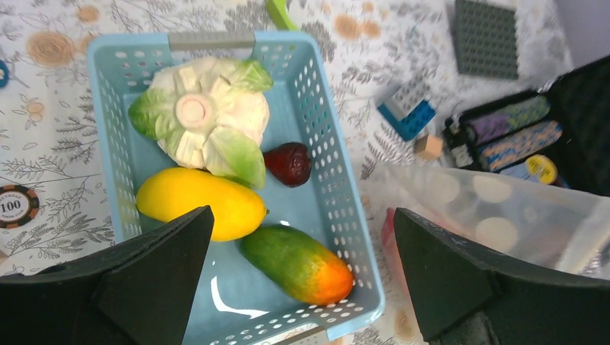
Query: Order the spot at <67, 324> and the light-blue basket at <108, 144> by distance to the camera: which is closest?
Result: spot at <67, 324>
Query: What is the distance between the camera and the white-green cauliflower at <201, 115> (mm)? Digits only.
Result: 264
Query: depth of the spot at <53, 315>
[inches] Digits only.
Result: 2
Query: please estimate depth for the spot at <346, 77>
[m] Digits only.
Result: 0.43
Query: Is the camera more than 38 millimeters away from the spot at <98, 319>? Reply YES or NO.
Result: YES
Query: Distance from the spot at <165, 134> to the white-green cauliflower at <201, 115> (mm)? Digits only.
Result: 46
